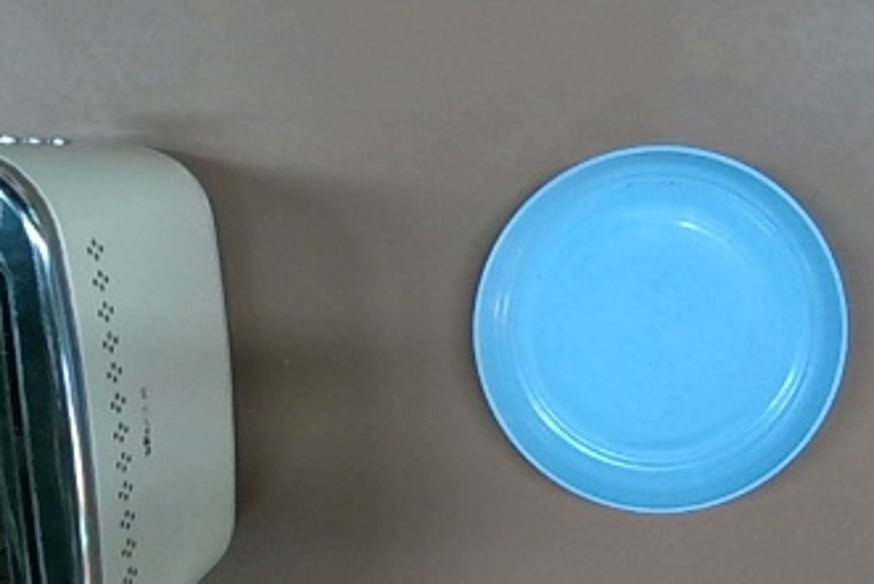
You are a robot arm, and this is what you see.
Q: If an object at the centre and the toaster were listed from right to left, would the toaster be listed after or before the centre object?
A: after
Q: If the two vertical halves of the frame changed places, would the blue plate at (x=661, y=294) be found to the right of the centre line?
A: no
